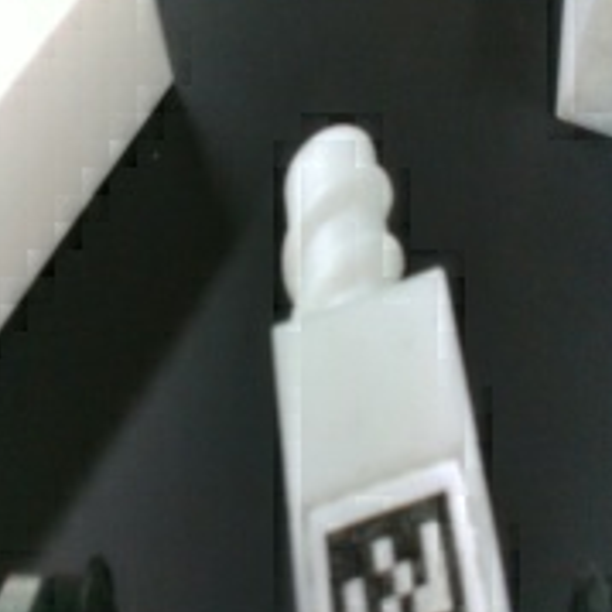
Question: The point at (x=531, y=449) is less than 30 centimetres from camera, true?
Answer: yes

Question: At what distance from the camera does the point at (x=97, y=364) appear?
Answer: approximately 12.7 centimetres

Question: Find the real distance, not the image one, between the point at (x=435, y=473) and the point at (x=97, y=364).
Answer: approximately 8.2 centimetres

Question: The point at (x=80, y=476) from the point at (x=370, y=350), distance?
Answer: approximately 7.0 centimetres

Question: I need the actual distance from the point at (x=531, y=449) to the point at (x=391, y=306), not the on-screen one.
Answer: approximately 4.4 centimetres

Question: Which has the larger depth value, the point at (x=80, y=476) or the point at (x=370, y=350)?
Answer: the point at (x=80, y=476)

